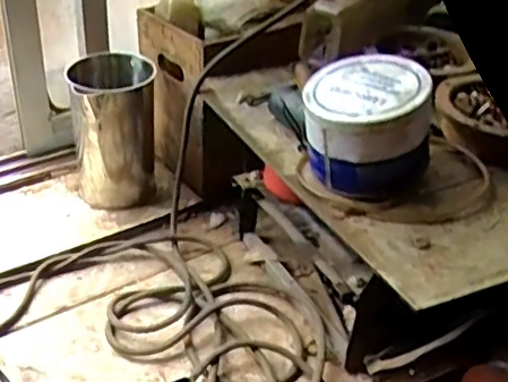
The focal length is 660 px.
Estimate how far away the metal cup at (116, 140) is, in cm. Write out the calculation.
Opposite edges: (110, 51), (110, 210)
Physical span: about 24.2 cm
Apparent span = 210 - 51 = 159 px
Depth = focal length * physical span / apparent span = 660 * 24.2 / 159 = 100.5 cm
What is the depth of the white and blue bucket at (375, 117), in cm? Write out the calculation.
Opposite edges: (367, 54), (367, 199)
Physical span: about 15.2 cm
Apparent span = 199 - 54 = 145 px
Depth = focal length * physical span / apparent span = 660 * 15.2 / 145 = 69.2 cm
